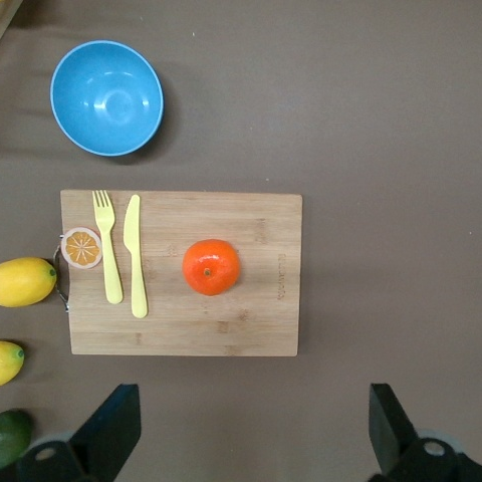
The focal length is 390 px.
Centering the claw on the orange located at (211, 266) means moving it 7.7cm to the left and 0.7cm up.
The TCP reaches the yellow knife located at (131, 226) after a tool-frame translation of 19.5cm to the left, 5.6cm up and 37.4cm forward.
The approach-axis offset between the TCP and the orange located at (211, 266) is 32.9cm.
